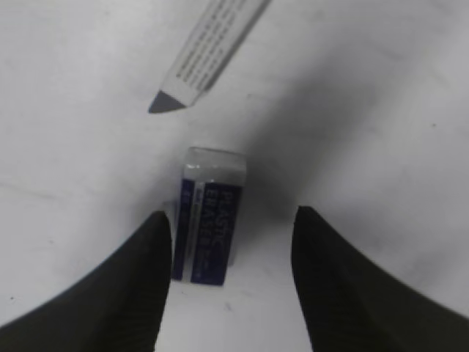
- the eraser located at <208, 224> vs the loose paper sleeve located at <213, 48> closer to fingers: eraser
